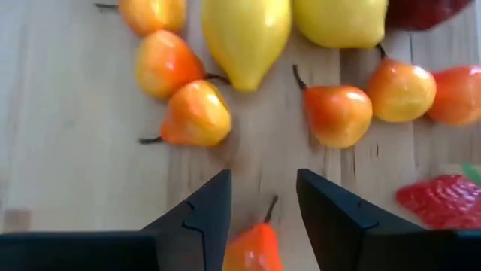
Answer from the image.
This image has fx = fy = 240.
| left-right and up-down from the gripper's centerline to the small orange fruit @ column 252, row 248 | Left: 0.3 in, then down: 1.4 in |
